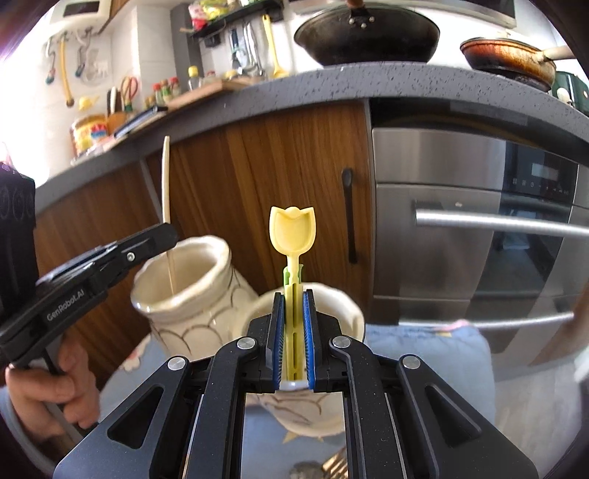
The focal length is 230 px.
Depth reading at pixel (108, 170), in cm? roughly 31.7 cm
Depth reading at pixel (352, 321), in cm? roughly 12.7 cm
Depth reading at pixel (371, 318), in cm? roughly 42.7 cm
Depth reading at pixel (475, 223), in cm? roughly 22.0 cm
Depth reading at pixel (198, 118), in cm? roughly 29.2 cm
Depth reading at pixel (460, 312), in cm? roughly 34.3 cm
